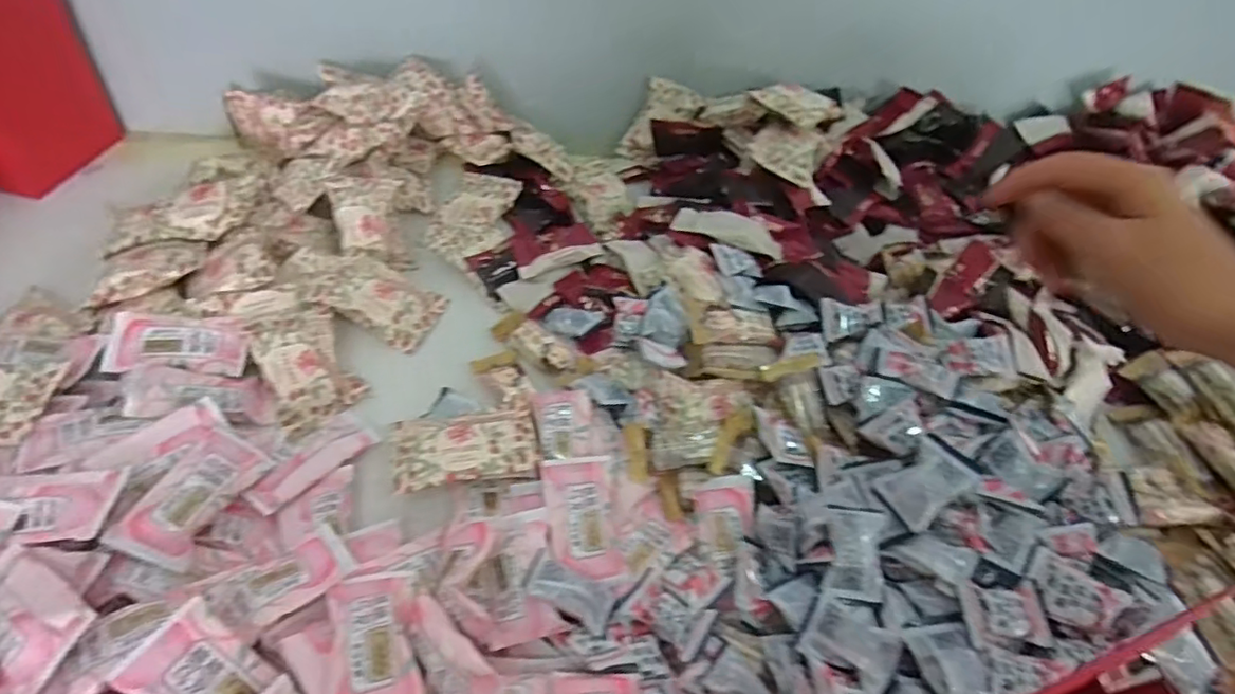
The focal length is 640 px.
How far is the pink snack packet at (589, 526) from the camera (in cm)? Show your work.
Edges: (574, 458), (592, 579)
Actual size ≈ 6.7 cm
Size in pixels = √((592 - 574)² + (579 - 458)²) = 122 px
Distance from the camera = focal length · actual size / size in pixels = 640 · 6.7 / 122 = 35.1 cm
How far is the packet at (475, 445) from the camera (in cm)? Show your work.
Edges: (393, 459), (538, 440)
Actual size ≈ 8.6 cm
Size in pixels = √((538 - 393)² + (459 - 440)²) = 146 px
Distance from the camera = focal length · actual size / size in pixels = 640 · 8.6 / 146 = 37.7 cm
